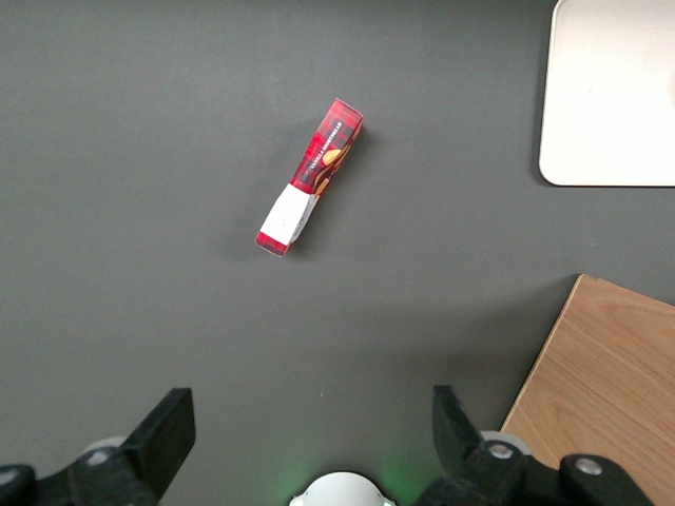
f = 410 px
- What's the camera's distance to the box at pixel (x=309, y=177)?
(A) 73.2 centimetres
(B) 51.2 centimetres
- B
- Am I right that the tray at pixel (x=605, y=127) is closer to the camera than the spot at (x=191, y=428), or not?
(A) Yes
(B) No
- B
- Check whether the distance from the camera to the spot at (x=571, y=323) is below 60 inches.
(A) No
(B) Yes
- B
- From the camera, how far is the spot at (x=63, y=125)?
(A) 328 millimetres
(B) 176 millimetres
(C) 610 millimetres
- C
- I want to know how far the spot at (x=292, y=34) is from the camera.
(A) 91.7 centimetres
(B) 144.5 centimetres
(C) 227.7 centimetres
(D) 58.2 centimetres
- D
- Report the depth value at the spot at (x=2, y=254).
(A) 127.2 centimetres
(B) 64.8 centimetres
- B
